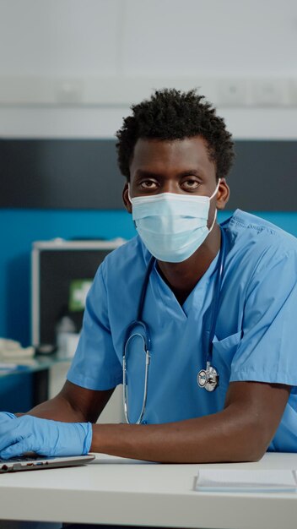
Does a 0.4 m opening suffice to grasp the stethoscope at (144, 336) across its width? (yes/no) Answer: yes
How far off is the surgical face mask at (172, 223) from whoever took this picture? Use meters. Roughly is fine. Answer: 2.3 m
